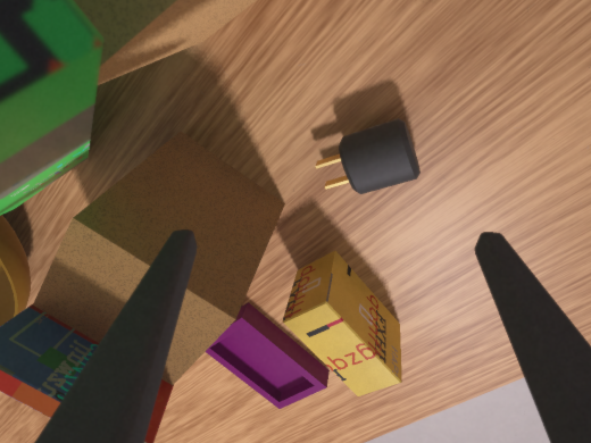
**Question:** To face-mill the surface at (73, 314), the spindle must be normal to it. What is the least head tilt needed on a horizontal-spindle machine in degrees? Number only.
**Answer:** 90

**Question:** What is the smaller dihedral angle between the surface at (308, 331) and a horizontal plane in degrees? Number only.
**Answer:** 0

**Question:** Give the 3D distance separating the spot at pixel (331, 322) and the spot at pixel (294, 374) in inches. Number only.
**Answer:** 4

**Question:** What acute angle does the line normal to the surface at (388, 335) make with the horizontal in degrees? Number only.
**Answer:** 0

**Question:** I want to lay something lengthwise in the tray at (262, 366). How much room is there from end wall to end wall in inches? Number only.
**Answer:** 3

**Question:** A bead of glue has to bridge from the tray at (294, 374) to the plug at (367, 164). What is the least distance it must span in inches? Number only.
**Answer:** 5

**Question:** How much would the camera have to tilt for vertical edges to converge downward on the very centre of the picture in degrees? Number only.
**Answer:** 36

